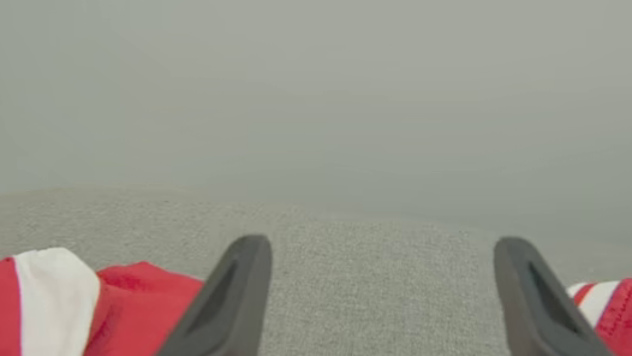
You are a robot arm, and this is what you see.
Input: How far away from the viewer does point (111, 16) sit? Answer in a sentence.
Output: It's 0.694m away.
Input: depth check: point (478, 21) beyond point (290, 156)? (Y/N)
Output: N
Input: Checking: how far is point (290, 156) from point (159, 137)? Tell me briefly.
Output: 0.161m or so.
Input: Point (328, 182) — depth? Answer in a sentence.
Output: It's roughly 0.713m from the lens.
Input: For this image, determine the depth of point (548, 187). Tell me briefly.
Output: Maybe 0.646m.
